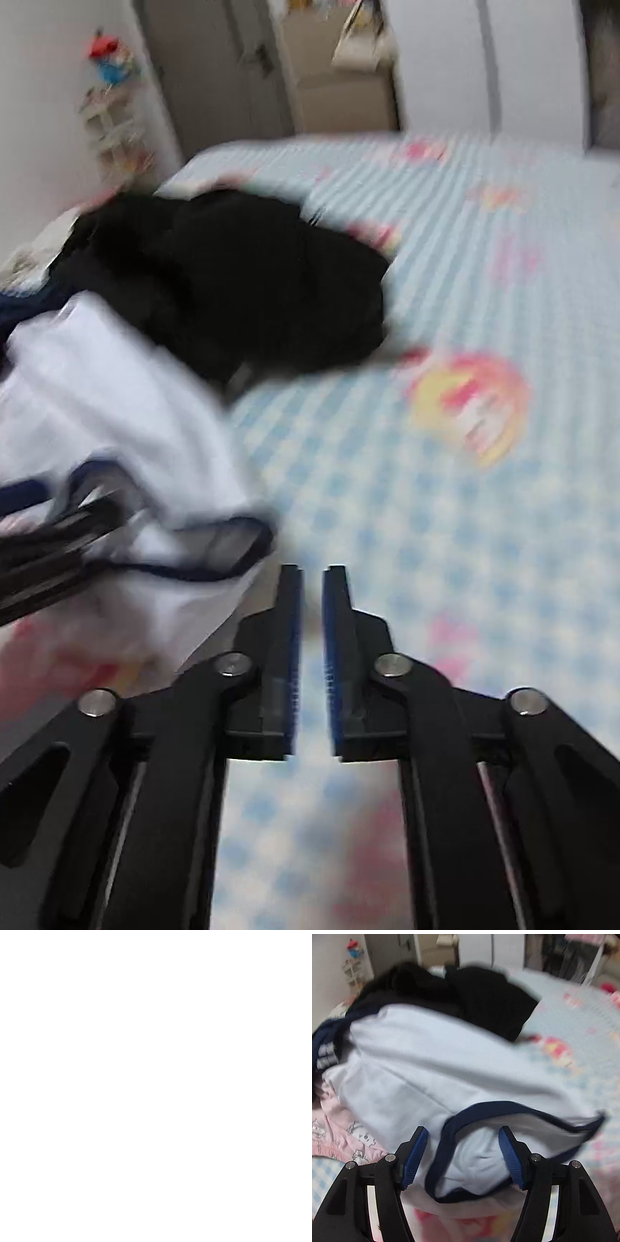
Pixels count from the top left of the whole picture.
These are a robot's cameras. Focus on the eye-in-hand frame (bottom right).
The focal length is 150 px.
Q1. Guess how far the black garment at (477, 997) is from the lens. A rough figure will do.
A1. About 19 centimetres.

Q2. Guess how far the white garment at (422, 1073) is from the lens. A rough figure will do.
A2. About 13 centimetres.

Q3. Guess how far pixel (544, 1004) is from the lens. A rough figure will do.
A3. About 44 centimetres.

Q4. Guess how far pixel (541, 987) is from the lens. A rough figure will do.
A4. About 57 centimetres.

